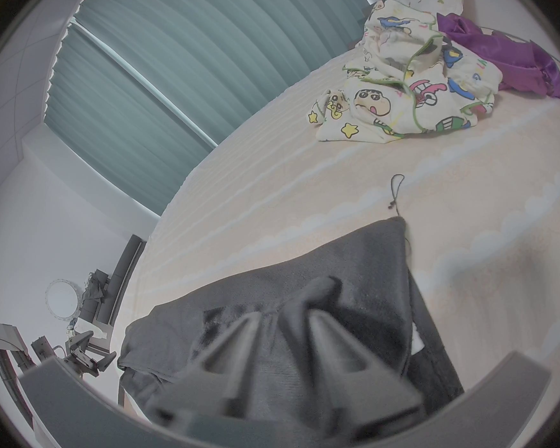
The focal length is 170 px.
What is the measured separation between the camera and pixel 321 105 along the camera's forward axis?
22.0 cm

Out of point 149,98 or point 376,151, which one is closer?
point 376,151

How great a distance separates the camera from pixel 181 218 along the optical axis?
540 millimetres

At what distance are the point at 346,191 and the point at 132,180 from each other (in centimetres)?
257.3

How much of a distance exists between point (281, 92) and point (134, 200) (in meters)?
2.375

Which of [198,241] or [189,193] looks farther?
[189,193]

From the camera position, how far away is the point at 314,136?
253 millimetres

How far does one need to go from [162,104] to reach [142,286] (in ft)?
5.163

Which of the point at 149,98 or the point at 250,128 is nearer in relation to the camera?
the point at 250,128

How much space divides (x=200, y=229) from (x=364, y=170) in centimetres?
32.6

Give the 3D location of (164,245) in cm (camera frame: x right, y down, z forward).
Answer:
(-40.6, 7.4, 51.0)

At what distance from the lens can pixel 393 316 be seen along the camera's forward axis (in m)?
0.070

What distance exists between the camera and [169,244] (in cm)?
46.8

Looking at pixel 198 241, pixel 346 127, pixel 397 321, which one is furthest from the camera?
pixel 198 241

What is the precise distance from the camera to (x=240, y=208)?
270 mm

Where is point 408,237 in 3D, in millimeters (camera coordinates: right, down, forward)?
(87, 9, 95)

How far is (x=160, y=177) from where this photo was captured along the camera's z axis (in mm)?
1712

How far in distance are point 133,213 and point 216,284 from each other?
2.608 m

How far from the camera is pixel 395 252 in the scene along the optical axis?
0.268 feet

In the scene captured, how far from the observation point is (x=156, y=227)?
3.046 ft

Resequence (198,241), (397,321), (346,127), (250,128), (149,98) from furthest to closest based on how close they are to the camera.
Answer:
1. (149,98)
2. (250,128)
3. (198,241)
4. (346,127)
5. (397,321)

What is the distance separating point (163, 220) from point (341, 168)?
1.026 metres

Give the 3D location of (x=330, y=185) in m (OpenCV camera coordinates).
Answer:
(0.053, -0.041, 0.168)
